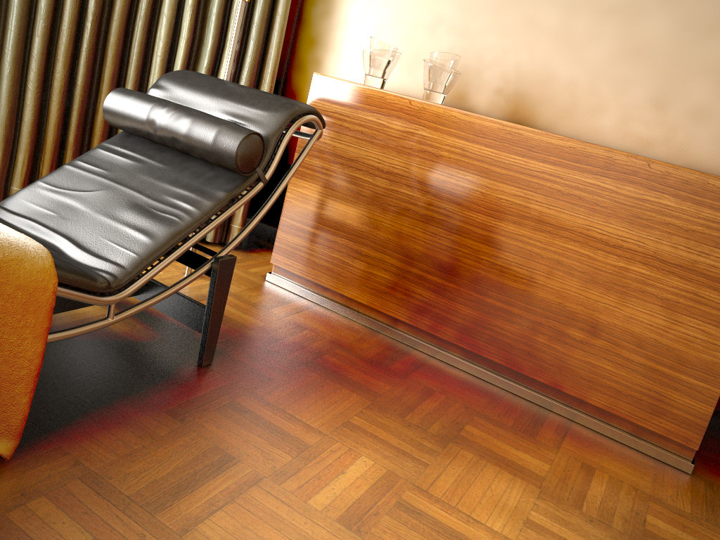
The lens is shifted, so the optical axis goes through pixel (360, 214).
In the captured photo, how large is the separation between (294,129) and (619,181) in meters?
1.03

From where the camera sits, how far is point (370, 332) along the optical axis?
239 centimetres

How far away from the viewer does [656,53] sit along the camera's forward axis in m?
2.27

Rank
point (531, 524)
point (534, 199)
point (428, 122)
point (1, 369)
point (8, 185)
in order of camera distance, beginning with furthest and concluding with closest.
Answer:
1. point (8, 185)
2. point (428, 122)
3. point (534, 199)
4. point (531, 524)
5. point (1, 369)

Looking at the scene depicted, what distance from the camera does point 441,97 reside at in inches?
93.2

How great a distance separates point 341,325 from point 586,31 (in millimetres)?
1471

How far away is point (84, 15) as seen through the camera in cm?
266

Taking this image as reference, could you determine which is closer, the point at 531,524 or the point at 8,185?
the point at 531,524

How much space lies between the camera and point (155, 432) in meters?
1.47

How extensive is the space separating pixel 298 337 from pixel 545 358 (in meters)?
0.85

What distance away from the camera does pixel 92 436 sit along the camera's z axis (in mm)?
1398

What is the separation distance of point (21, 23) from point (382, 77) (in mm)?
1470

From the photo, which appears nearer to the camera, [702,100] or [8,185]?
[702,100]

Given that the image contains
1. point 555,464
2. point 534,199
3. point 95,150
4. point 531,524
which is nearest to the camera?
point 531,524

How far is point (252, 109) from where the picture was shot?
189cm

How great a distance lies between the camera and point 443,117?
222cm

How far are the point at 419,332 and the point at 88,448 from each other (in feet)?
4.22

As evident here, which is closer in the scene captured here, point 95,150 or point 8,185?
point 95,150

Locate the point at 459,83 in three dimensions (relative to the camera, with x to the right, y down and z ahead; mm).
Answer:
(423, -556, 2638)

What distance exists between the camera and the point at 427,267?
2285mm

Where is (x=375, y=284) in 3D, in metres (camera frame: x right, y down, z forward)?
(0.06, 0.27, 2.39)

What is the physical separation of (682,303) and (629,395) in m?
0.34

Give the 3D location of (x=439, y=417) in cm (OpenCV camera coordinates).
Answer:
(24, 61, 188)
